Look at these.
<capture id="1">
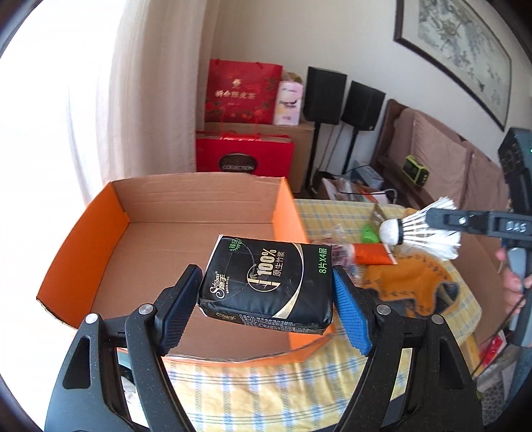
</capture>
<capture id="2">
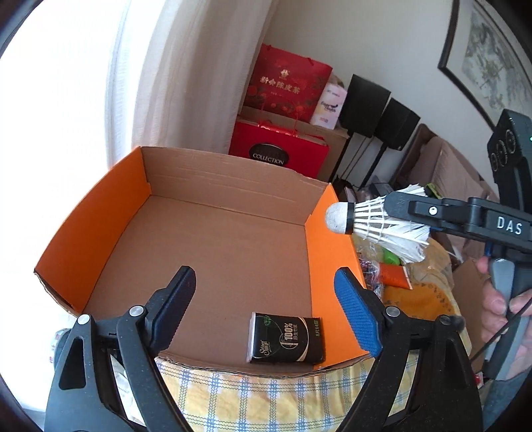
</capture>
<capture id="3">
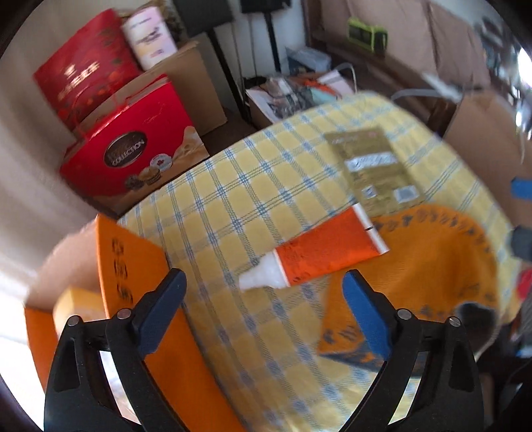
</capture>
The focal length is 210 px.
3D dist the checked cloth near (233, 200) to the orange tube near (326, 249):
0.116 m.
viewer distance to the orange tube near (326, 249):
0.155 m.
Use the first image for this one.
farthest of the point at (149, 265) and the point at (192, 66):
The point at (192, 66).
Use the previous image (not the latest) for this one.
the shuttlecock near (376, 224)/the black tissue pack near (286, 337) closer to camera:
The shuttlecock.
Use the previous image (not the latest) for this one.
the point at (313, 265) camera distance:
0.275 m.
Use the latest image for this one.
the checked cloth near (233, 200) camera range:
0.223 m.
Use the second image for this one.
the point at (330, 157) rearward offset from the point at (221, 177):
0.378 m.
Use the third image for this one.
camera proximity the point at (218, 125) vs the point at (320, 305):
The point at (320, 305).
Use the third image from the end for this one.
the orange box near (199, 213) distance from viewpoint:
0.339 m.
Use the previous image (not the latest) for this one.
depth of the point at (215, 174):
0.301 m.
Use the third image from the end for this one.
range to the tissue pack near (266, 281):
0.107 m.
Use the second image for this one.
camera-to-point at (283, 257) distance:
0.289 m.
